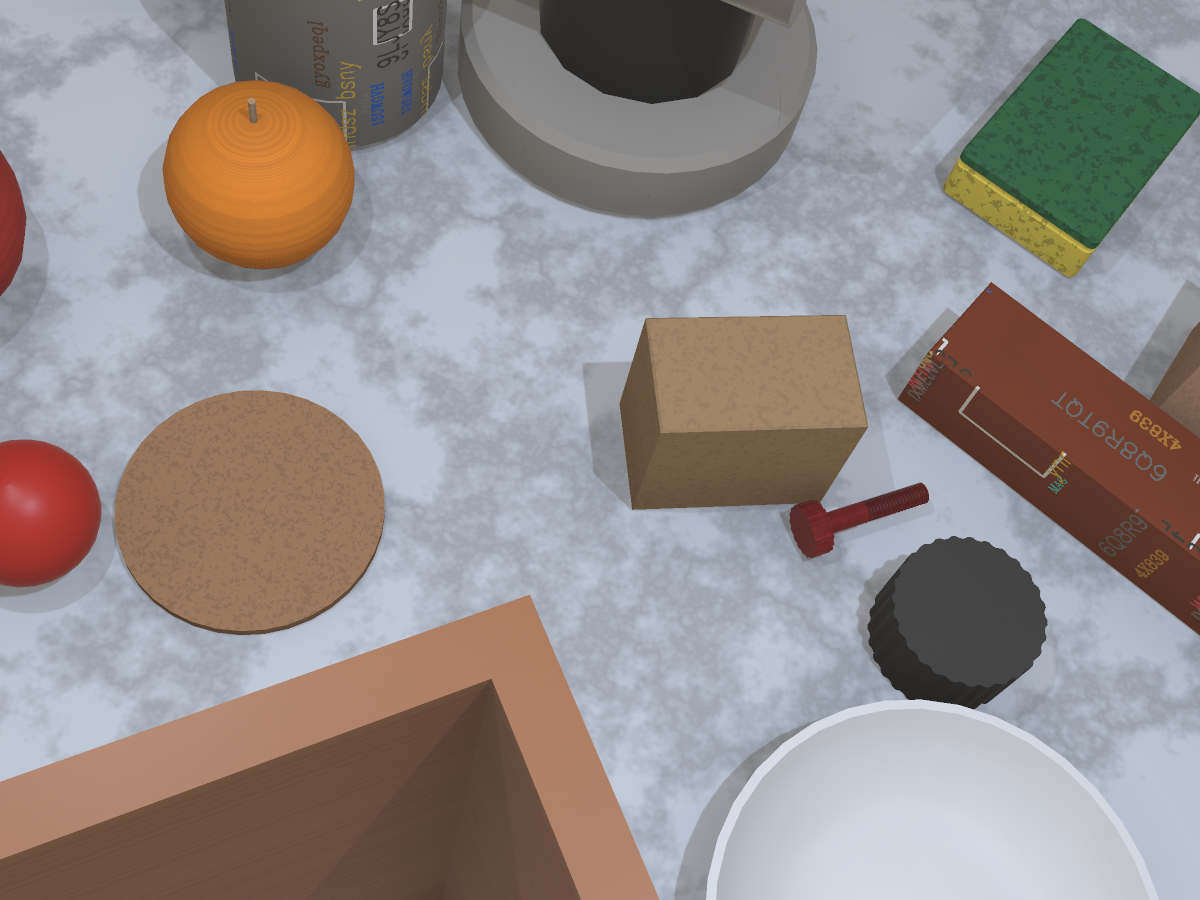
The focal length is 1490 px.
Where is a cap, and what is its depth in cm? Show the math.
Pixel: (957, 623)
Edges: (889, 678), (1021, 568)
Apparent span = √((1021 - 889)² + (678 - 568)²) = 172 px
Real span ≈ 5.7 cm
Depth = focal length × real span / apparent span = 1490 × 5.7 / 172 = 49.4 cm
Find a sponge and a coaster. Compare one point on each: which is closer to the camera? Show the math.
Sponge: pixel (1073, 146), depth ≈ 58.7 cm
Coaster: pixel (250, 512), depth ≈ 49.7 cm
Comparison: 49.7 < 58.7
Closer to the camera: coaster
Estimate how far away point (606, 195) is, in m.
0.563
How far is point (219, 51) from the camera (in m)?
0.586
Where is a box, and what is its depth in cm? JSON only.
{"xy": [740, 410], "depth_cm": 47.4}
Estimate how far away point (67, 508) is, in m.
0.453
